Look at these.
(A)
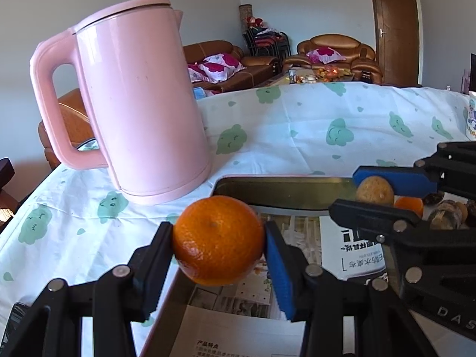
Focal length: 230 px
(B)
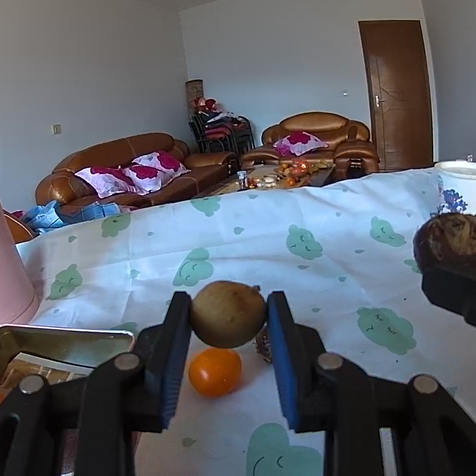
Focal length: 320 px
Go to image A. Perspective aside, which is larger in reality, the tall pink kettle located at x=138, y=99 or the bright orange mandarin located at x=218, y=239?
the tall pink kettle
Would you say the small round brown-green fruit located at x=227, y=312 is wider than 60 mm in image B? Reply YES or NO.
NO
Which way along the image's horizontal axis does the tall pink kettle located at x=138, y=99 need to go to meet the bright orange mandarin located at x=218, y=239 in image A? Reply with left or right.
right
